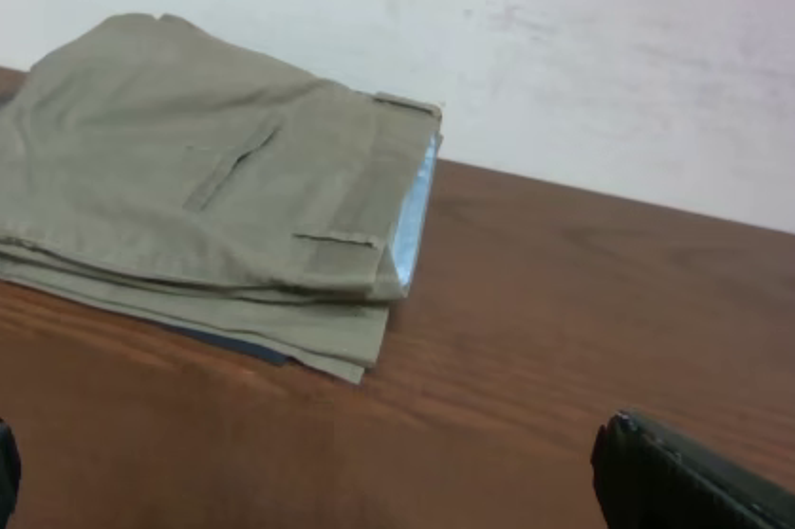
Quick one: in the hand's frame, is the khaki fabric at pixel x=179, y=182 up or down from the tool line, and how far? 6.4 centimetres down
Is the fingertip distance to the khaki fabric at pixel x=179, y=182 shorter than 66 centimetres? yes
